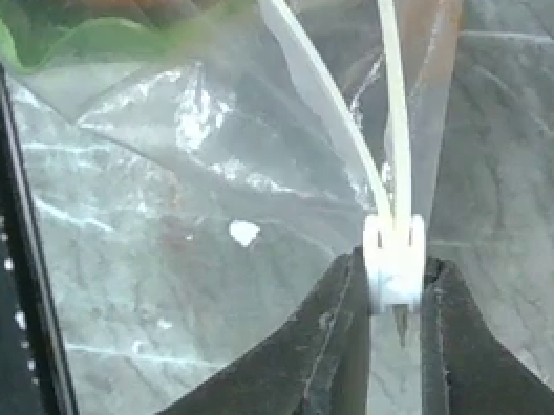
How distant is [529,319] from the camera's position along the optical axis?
0.999ft

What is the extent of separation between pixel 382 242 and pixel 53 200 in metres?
0.23

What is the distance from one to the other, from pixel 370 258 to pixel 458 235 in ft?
0.61

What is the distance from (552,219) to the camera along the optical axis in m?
0.30

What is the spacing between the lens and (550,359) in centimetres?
30.2

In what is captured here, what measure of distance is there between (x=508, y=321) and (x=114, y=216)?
145 millimetres

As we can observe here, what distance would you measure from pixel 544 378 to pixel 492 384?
0.23m

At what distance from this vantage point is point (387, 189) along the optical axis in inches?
5.26

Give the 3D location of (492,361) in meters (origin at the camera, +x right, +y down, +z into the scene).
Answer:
(0.024, 0.017, 0.098)

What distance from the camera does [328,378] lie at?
97 millimetres

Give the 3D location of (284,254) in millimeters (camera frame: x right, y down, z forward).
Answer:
(4, 16, 325)

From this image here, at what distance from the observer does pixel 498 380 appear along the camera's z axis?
92 mm

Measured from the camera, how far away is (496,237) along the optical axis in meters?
0.31

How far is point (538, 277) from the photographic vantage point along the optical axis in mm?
305

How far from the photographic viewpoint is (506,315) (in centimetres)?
30.6

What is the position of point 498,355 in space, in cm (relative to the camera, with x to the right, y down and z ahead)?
(2.5, 1.6, 9.9)
